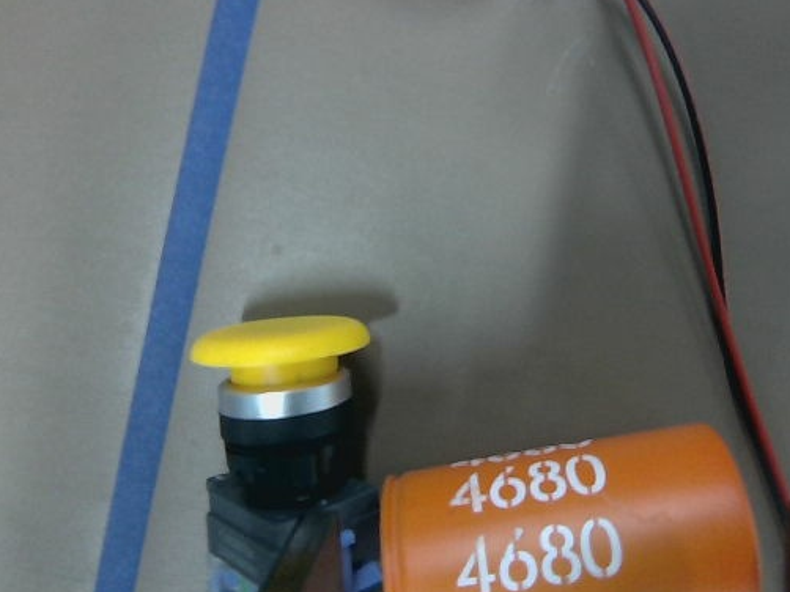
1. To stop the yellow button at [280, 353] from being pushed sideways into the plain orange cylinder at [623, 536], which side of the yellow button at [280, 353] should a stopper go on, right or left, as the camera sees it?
right
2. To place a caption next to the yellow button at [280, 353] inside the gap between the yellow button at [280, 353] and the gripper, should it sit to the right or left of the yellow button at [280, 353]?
right
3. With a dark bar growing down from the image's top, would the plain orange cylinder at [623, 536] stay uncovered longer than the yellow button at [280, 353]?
yes
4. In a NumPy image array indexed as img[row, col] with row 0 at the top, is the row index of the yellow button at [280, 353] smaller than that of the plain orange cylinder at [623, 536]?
yes
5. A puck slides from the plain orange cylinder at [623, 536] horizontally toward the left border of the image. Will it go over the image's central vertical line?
yes
